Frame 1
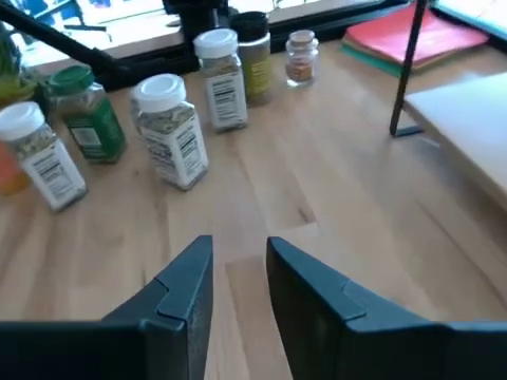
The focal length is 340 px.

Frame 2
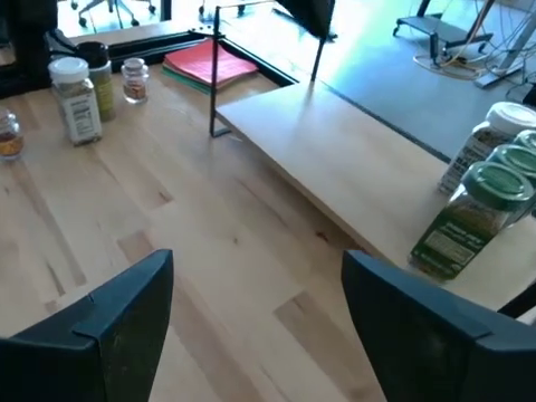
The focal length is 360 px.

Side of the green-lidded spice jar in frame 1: left.
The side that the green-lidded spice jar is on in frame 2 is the right.
